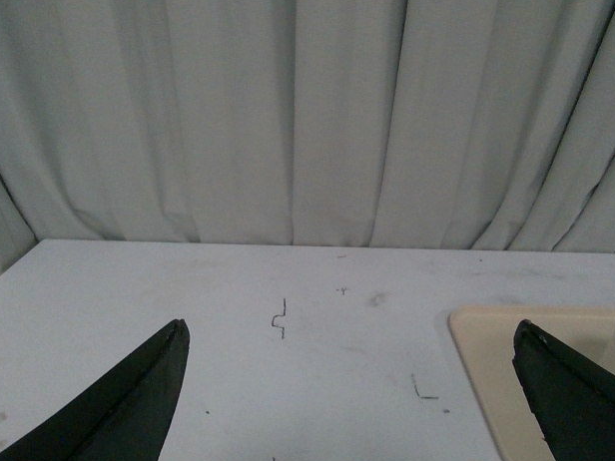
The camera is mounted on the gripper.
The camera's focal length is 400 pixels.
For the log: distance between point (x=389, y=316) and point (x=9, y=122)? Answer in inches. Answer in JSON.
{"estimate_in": 20.8}
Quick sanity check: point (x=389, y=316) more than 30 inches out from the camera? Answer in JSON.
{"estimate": false}
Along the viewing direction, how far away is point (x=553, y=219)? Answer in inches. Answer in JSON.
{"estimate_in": 22.6}
